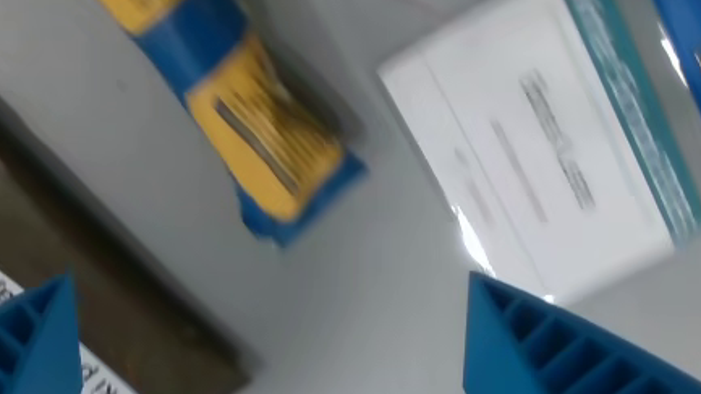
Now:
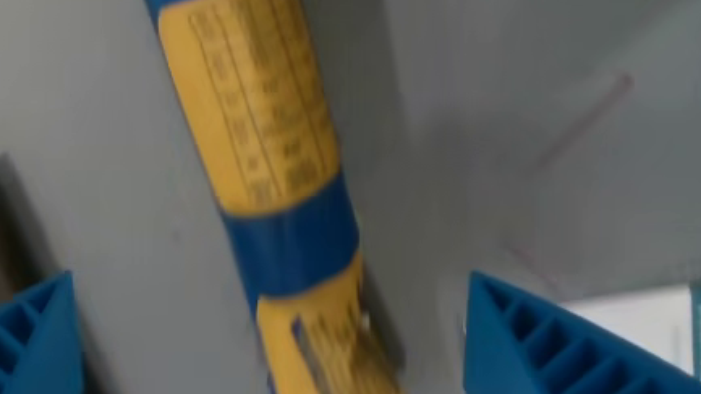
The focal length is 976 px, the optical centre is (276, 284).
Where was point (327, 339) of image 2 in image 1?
[247, 108]
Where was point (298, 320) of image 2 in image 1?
[218, 100]
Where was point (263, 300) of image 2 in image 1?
[187, 95]
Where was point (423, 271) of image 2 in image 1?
[324, 39]
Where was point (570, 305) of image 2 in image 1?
[458, 24]
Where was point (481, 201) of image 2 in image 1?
out of view
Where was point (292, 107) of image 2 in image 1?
out of view
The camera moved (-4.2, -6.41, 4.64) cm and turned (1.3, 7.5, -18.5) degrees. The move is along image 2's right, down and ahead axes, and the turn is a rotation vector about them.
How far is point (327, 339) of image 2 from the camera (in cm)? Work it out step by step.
Match in image 1: (247, 108)
Lens distortion: small
Corrected for the turn = (247, 108) rotated by (-1.3, -7.5, 18.5) degrees = (175, 108)
Shift in y = 108 - 339 = -231 px
Pixels from centre = 108 - 284 = -176 px
Depth = (focal length · move down - pixels from centre · move ahead) / shift = (976 · (-6.41) - (-176) · 4.64) / (-231) = (-6256.16 - (-816.64)) / (-231) = -5439.52 / (-231) = 23.5 cm
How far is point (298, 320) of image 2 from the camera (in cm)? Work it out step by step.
Match in image 1: (218, 100)
Lens distortion: small
Corrected for the turn = (218, 100) rotated by (-1.3, -7.5, 18.5) degrees = (150, 91)
Shift in y = 91 - 320 = -229 px
Pixels from centre = 91 - 284 = -193 px
Depth = (focal length · move down - pixels from centre · move ahead) / shift = (976 · (-6.41) - (-193) · 4.64) / (-229) = (-6256.16 - (-895.52)) / (-229) = -5360.64 / (-229) = 23.4 cm
